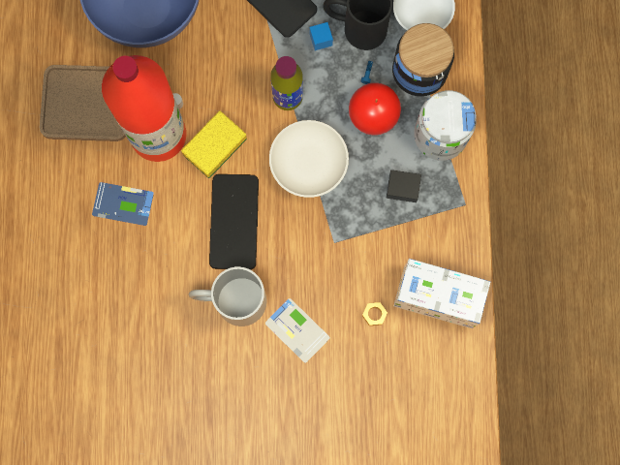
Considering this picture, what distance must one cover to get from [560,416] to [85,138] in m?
1.340

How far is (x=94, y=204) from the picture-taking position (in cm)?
165.3

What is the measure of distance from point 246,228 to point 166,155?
0.165 m

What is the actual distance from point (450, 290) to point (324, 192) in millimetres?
242

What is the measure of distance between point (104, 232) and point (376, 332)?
0.439 m

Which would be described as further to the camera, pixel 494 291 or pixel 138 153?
pixel 494 291

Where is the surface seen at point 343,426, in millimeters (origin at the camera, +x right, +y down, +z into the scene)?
(49, 286, 1594)

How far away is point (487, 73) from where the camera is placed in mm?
2613

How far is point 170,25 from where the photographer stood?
1.699 metres

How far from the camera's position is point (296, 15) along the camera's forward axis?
169.9cm

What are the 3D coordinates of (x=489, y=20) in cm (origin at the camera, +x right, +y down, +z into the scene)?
(43.8, -51.6, 263.8)

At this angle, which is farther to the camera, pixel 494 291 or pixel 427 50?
pixel 494 291

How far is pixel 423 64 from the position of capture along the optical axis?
5.213 ft

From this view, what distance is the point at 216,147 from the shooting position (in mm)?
1642

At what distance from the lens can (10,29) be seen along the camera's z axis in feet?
5.596

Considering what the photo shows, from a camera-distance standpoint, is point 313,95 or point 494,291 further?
point 494,291

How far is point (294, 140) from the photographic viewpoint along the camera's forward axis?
5.452 feet
